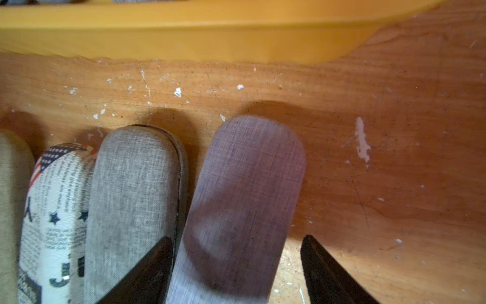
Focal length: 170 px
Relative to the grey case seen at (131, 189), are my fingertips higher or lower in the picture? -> lower
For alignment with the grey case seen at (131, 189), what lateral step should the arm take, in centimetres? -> 6.9cm left
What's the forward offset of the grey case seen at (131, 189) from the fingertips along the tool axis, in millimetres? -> 23mm
